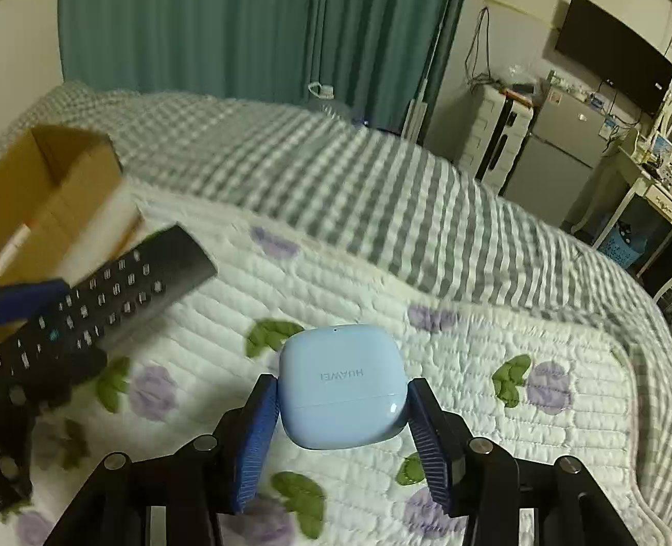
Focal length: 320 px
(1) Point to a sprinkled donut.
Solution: The camera can't see the sprinkled donut from here.
(2) For this image, determine the depth of the spot at x=465, y=339. (Unit: centimeters) Use a full sentence.
Solution: Measured from the camera, the spot at x=465, y=339 is 23.6 cm away.
(3) camera distance: the spot at x=321, y=231 less than the pale blue earbud case? Reply YES or NO.
Solution: NO
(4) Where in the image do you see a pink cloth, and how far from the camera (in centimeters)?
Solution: This image doesn't seem to have a pink cloth in it.
(5) Locate a quilt with one point.
Solution: x=447, y=367
(6) Estimate depth: the spot at x=547, y=376. (Unit: centimeters) Use a full sentence.
Solution: The depth of the spot at x=547, y=376 is 20.3 cm.
